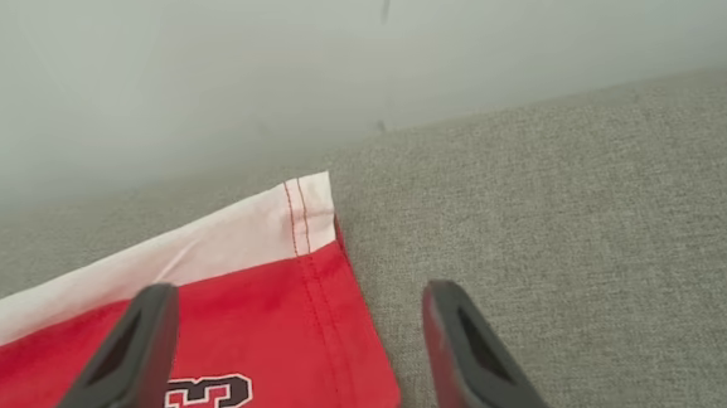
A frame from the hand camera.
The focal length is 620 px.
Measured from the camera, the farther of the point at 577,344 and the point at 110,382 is the point at 577,344.
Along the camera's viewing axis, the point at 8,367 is 220 millimetres out.
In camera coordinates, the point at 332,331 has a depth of 202 millimetres.
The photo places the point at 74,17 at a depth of 425 millimetres.
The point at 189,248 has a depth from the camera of 227 millimetres.
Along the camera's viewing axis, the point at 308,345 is 197 millimetres out.
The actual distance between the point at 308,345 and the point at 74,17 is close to 342 millimetres.
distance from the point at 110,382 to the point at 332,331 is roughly 125 millimetres
